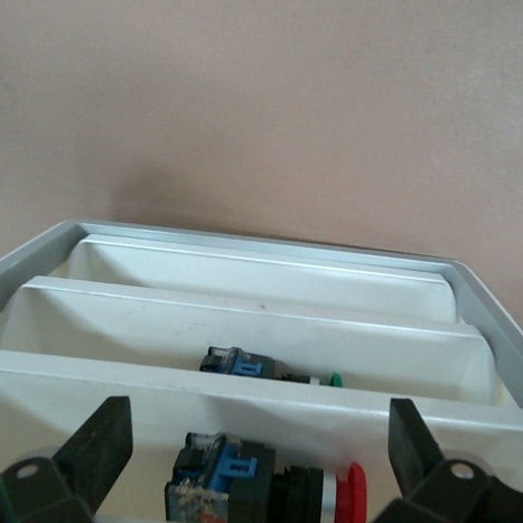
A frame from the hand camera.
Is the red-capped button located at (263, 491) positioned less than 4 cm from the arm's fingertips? Yep
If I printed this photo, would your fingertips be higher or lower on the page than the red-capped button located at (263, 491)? Higher
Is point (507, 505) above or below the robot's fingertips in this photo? Below
